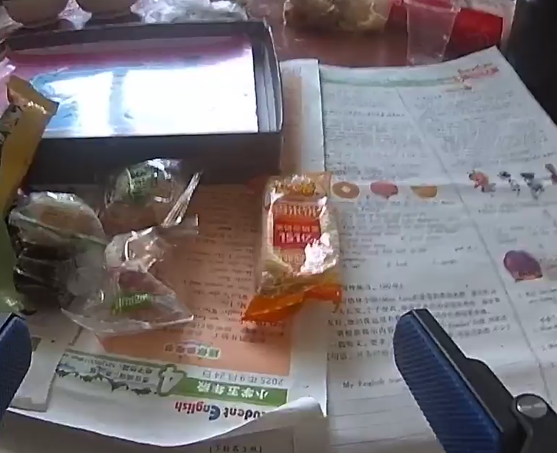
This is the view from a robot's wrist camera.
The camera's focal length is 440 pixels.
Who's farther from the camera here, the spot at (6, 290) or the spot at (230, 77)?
spot at (230, 77)
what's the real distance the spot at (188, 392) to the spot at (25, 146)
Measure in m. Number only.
0.173
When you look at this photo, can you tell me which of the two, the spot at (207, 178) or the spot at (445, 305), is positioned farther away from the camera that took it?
spot at (207, 178)
